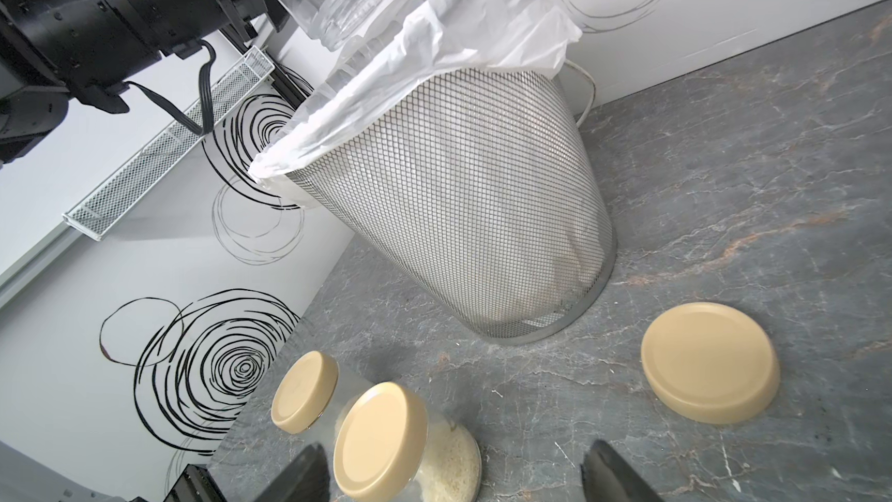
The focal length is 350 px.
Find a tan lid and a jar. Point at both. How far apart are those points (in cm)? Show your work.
Tan lid: at (710, 360), depth ≈ 25.1 cm
Jar: at (406, 457), depth ≈ 25.4 cm
Offset across the image ≈ 23.0 cm
Depth offset = 25.4 − 25.1 = 0.3 cm
Distance = √(offset across the image² + depth offset²) = √(23.0² + 0.3²) = 23.0 cm
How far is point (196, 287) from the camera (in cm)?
70.9
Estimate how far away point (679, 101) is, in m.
0.46
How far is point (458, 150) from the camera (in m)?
0.23
